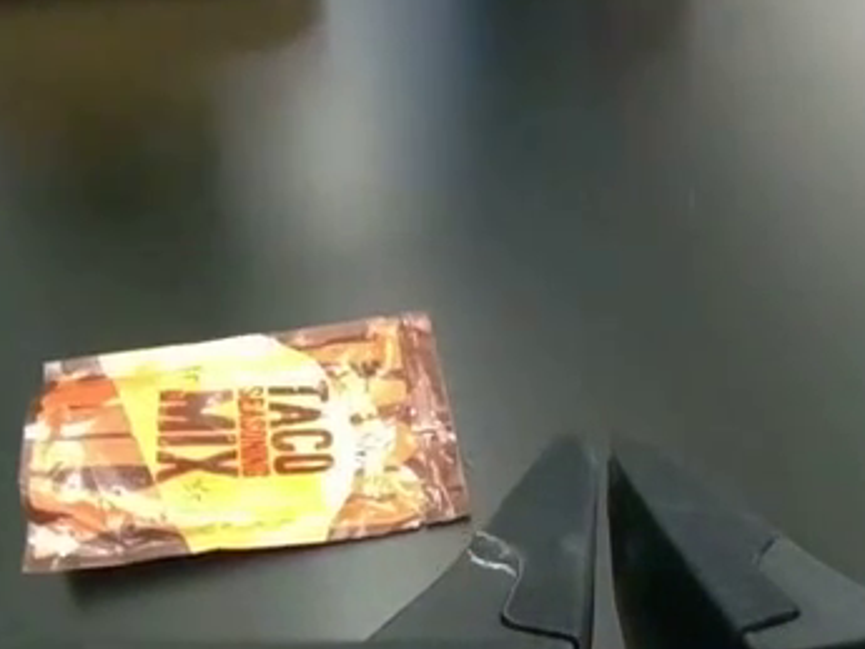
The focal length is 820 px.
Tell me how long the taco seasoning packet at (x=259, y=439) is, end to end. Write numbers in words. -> Five inches
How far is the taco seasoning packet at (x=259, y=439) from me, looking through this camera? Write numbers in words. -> Ten inches
